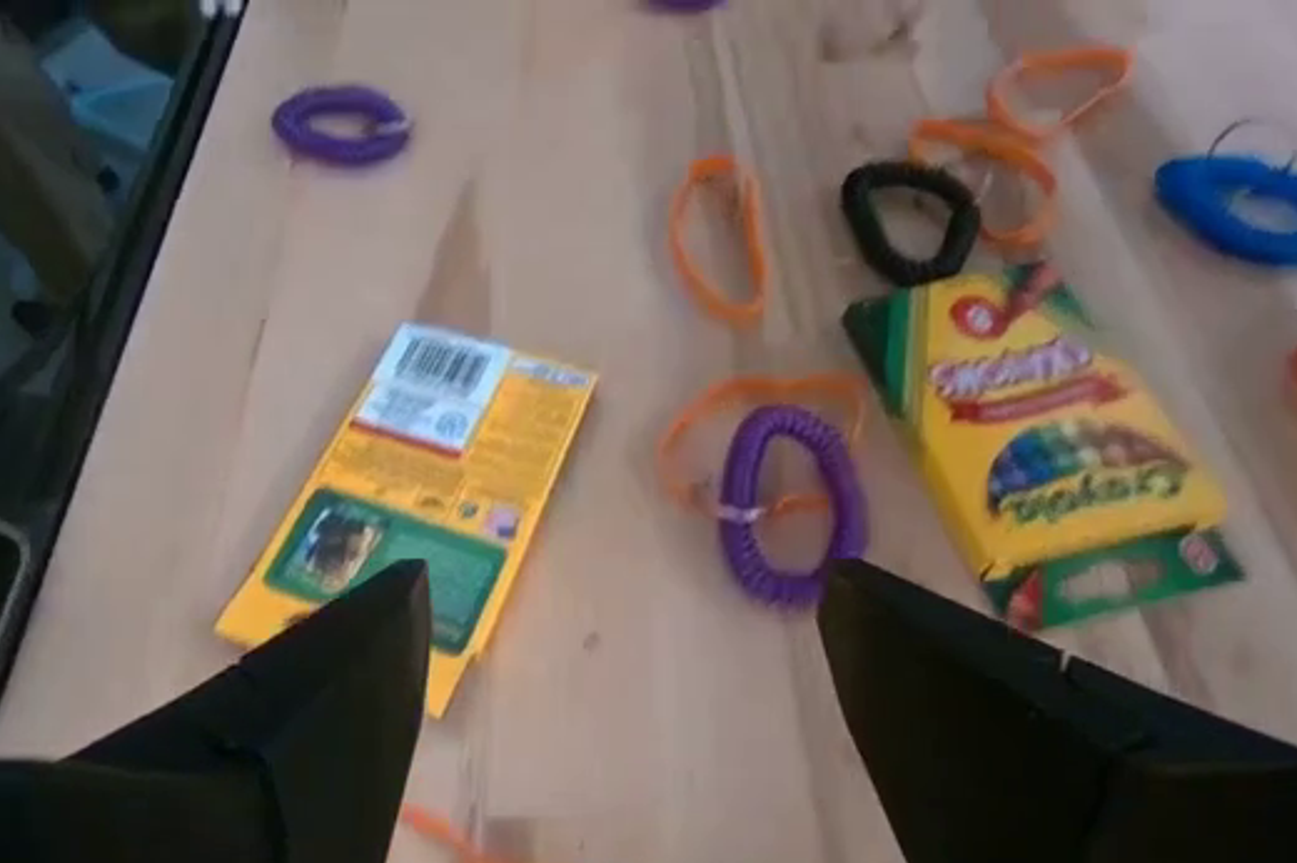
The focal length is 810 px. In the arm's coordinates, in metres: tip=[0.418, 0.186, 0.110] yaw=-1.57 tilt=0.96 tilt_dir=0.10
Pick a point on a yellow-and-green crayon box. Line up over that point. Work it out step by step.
Yellow-and-green crayon box: pixel (415, 487)
Where the gripper would land: (665, 770)
Offset right in the picture ≈ -0.069 m
Offset up in the picture ≈ 0.078 m
Picture right, in the arm's axes = (cos(yaw), sin(yaw)) = (cos(-1.57), sin(-1.57)) = (0.001, -1.000)
Picture up, in the arm's axes = (-sin(yaw), cos(yaw)) = (1.000, 0.001)
Move = offset right × picture right + offset up × picture up = -0.069 × (0.001, -1.000) + 0.078 × (1.000, 0.001) = (0.078, 0.069) m
Goal = tip + move = (0.418, 0.186) + (0.078, 0.069) = (0.496, 0.255) m
Distance to move = √(0.078² + 0.069²) = 0.104 m
Lined up already (within 0.02 m)? 0.104 ≥ 0.02, so no
